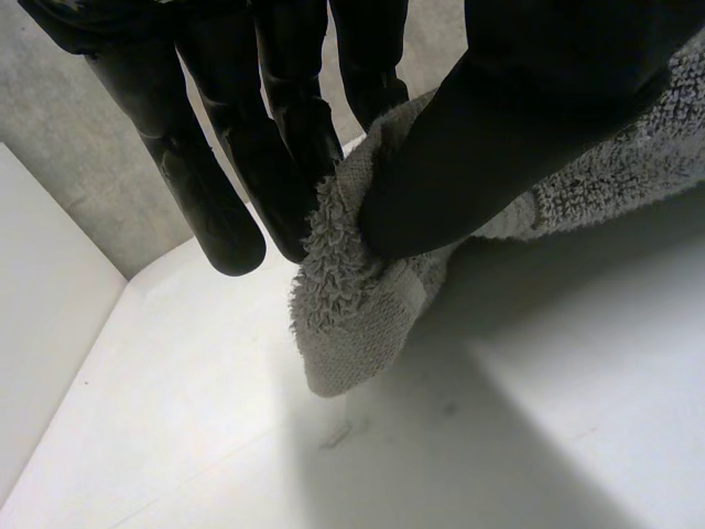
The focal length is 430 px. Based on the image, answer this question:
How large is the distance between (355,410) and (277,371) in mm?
78

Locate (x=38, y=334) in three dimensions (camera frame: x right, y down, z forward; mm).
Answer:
(-328, 69, 445)

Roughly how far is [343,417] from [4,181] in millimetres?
586

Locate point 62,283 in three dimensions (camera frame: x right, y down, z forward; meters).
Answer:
(-0.362, 0.019, 0.533)

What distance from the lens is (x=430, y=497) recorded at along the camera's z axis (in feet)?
0.50

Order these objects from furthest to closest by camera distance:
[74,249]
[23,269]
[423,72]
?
[423,72] > [74,249] > [23,269]

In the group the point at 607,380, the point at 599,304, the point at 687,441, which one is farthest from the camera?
the point at 599,304

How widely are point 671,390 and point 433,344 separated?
100mm

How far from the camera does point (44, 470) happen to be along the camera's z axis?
12.62 inches

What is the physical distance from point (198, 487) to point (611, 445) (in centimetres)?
18.9

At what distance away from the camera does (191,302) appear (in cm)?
45.1

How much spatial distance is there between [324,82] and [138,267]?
0.43 meters

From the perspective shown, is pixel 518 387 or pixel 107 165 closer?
pixel 518 387

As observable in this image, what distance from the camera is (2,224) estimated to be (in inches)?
19.48

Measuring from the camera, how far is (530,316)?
19.9 centimetres

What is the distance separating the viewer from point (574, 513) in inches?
4.98

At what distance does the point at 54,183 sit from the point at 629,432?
754 mm

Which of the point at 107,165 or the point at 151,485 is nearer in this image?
the point at 151,485

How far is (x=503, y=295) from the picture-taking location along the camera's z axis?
0.722ft

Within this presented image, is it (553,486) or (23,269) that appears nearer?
(553,486)

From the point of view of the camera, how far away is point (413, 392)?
19.7cm

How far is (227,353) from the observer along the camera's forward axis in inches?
12.65

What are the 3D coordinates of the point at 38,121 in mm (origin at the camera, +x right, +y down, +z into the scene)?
(-446, -207, 606)
